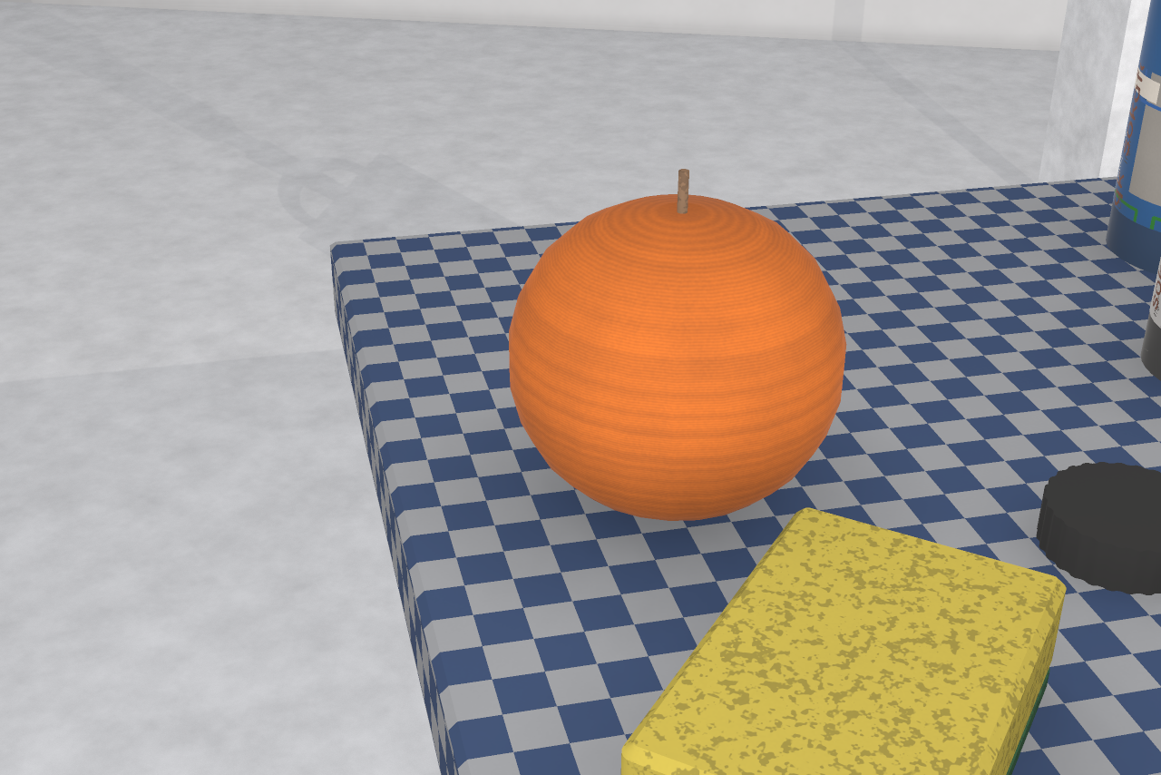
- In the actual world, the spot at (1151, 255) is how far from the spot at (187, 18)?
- 3317 millimetres
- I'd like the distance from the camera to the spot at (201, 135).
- 2806 millimetres
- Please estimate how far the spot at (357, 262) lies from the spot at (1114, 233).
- 263 millimetres
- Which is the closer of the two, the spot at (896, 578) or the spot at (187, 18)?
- The spot at (896, 578)
